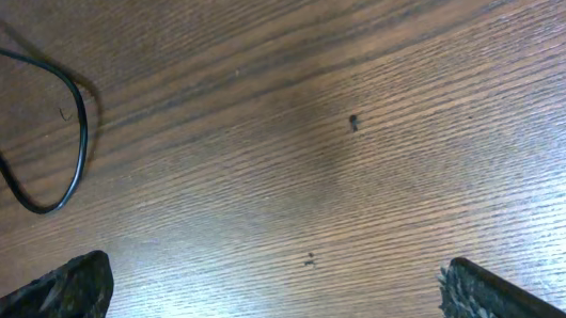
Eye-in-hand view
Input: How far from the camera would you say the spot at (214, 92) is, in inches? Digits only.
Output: 6.4
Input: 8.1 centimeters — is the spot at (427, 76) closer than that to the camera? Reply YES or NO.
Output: NO
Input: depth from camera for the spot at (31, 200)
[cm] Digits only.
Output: 21.5
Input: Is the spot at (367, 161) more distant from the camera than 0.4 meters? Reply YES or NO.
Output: NO
